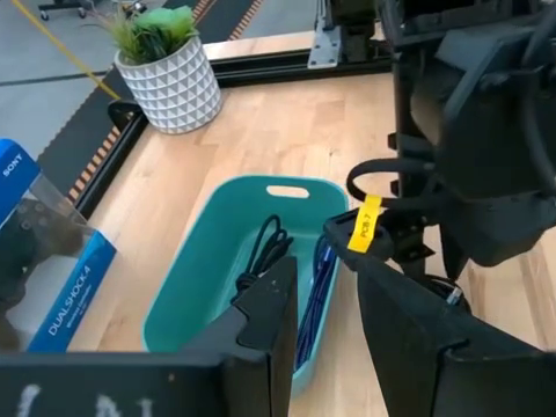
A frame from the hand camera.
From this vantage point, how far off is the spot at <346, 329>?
approx. 0.363 metres
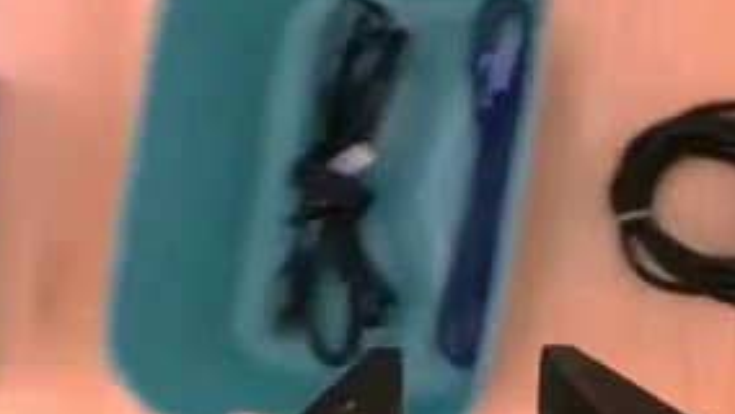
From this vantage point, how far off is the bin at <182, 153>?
approx. 0.351 metres
